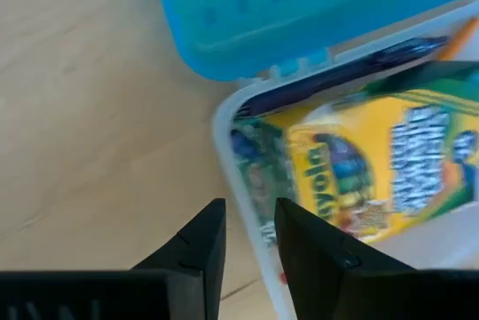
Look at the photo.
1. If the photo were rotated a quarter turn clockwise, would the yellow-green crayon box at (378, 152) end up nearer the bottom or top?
bottom
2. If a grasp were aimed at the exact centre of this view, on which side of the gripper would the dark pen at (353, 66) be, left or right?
right
